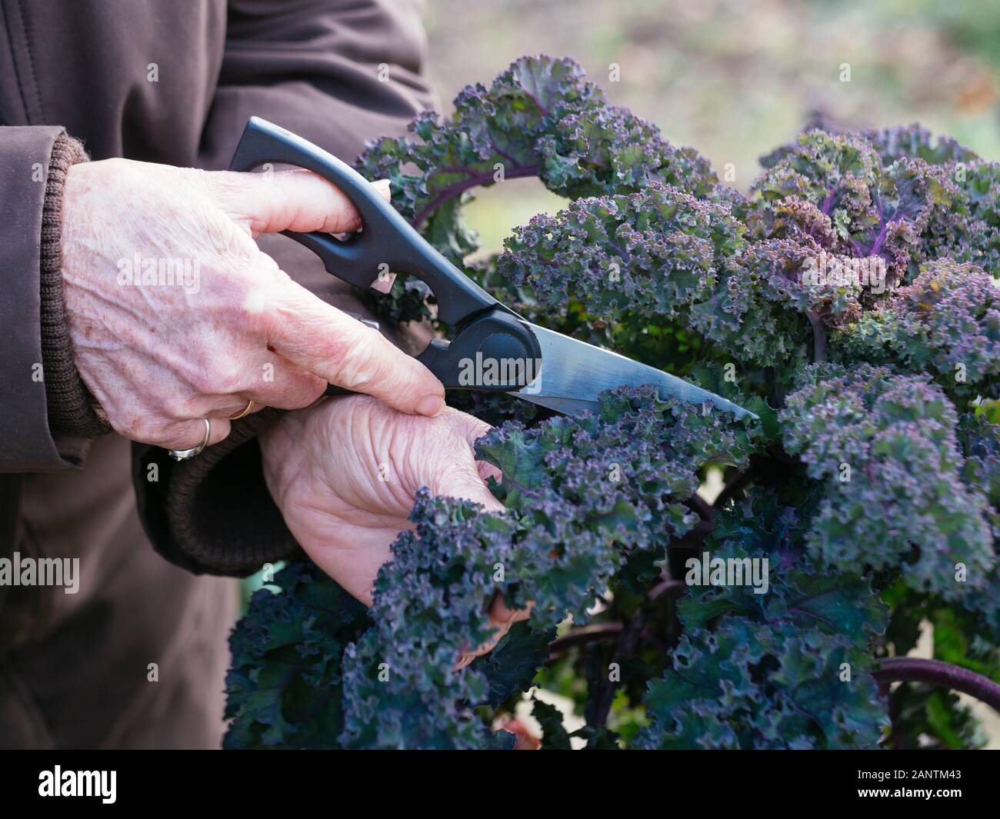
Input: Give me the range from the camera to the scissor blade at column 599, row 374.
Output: 19.6 inches
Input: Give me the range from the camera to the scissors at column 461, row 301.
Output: 19.7 inches
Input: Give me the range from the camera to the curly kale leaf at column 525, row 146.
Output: 21.4 inches
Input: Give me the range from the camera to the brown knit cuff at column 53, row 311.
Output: 18.3 inches
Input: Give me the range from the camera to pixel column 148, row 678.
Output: 26.1 inches
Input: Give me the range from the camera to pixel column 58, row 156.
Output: 18.5 inches
